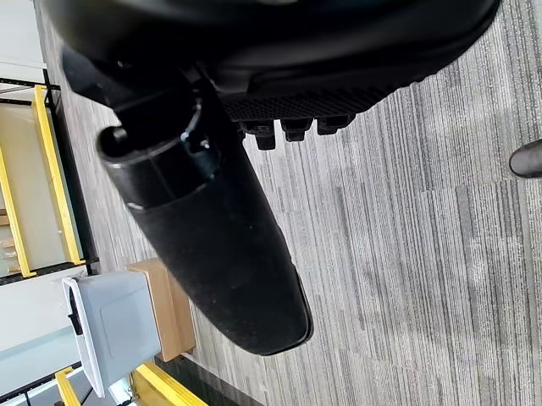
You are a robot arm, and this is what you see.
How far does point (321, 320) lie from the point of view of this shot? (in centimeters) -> About 82.4 cm.
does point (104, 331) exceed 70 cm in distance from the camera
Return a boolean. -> true
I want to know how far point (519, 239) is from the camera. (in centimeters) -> About 48.4 cm from the camera.
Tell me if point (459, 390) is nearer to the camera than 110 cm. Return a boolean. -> true
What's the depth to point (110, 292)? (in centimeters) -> Roughly 122.7 cm from the viewpoint.
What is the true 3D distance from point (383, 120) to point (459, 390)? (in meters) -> That's roughly 0.656 m.
